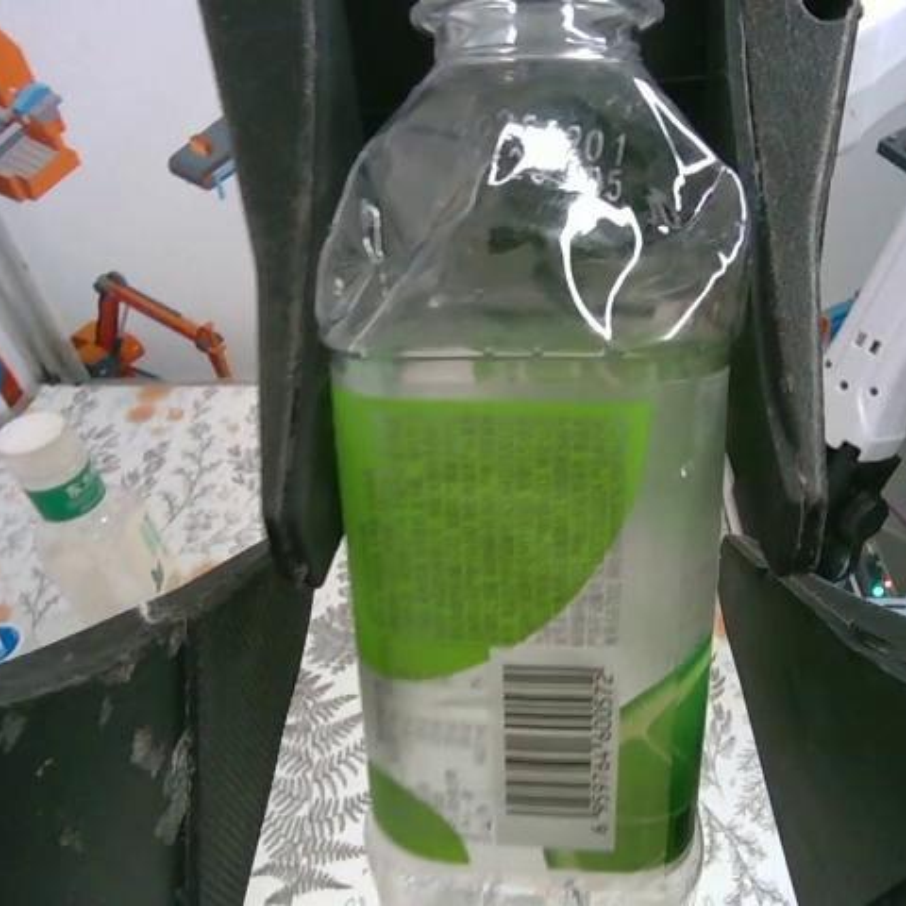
Side of the green label at x=67, y=501 with respect to the end effector: left or right? Answer in JSON.
=> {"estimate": "left"}
right of the claw: the cap at x=42, y=452? Answer in JSON.
=> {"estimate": false}
In the left-right direction, how far is the bottle at x=533, y=287 from the fingers? I need it in m. Answer in JSON. Positive means left.
=> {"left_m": -0.002}
Along the direction of approach, how far does the green label at x=67, y=501 lie ahead of the tips? I need it in m. Answer in JSON.
=> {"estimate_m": 0.178}
Tell me whether the jaws would still fall short of the cap at x=42, y=452 once pushed 0.1 m along their axis. Answer in JSON.
=> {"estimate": true}
